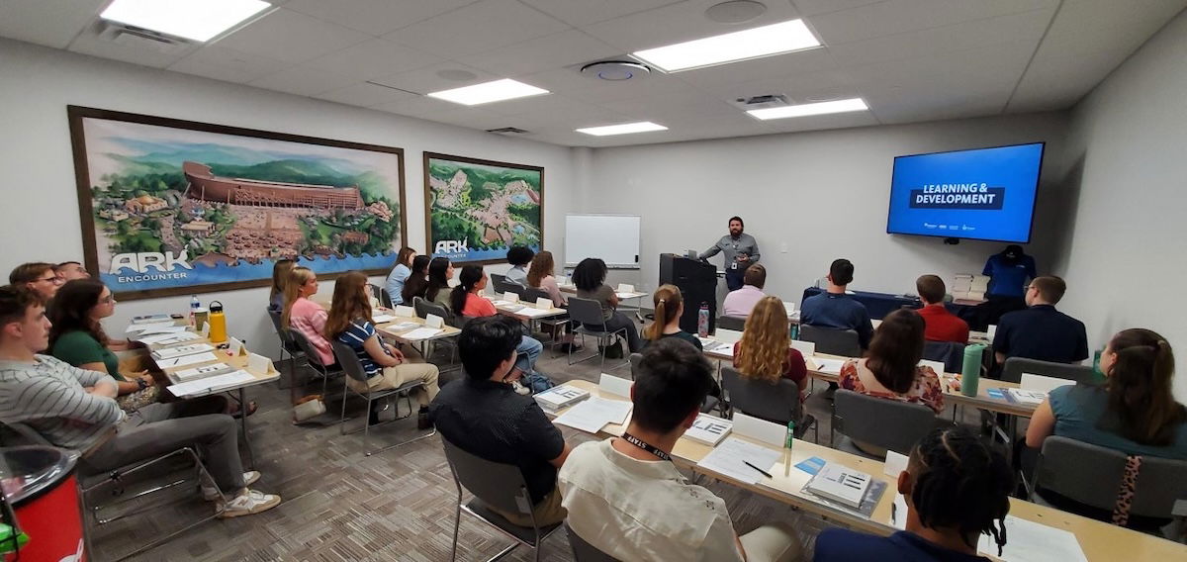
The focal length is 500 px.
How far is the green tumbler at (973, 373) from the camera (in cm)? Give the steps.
Endpoints: (976, 343), (966, 396)
True size ≈ 29.6 cm
Size in the image = √((976 − 966)² + (396 − 343)²) = 54 px
Depth = focal length × true size / size in the image = 500 × 29.6 / 54 = 274.1 cm
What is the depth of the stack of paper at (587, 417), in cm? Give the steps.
Endpoints: (553, 421), (631, 405)
True size ≈ 37.2 cm
Size in the image = √((631 − 553)² + (421 − 405)²) = 80 px
Depth = focal length × true size / size in the image = 500 × 37.2 / 80 = 232.5 cm
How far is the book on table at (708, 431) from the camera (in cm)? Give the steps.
Endpoints: (692, 422), (728, 435)
True size ≈ 16.5 cm
Size in the image = √((728 − 692)² + (435 − 422)²) = 38 px
Depth = focal length × true size / size in the image = 500 × 16.5 / 38 = 217.1 cm
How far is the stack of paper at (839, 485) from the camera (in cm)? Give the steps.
Endpoints: (813, 476), (865, 494)
True size ≈ 19.1 cm
Size in the image = √((865 − 813)² + (494 − 476)²) = 55 px
Depth = focal length × true size / size in the image = 500 × 19.1 / 55 = 173.6 cm
